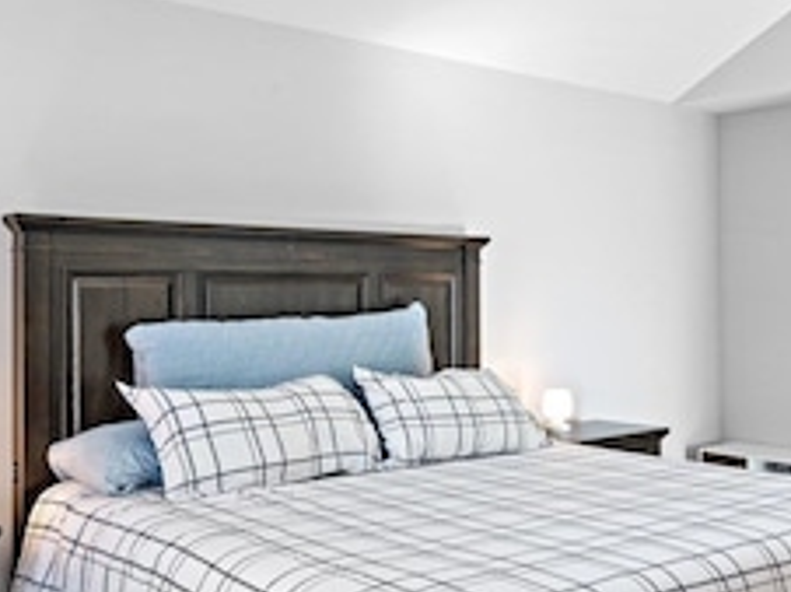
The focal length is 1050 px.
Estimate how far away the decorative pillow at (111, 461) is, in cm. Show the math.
Edges: (46, 457), (157, 457)
Physical size ≈ 34.1 cm
Size in the image = 157 − 46 = 111 px
Depth = focal length × physical size ÷ size in the image = 1050 × 34.1 ÷ 111 = 322.6 cm
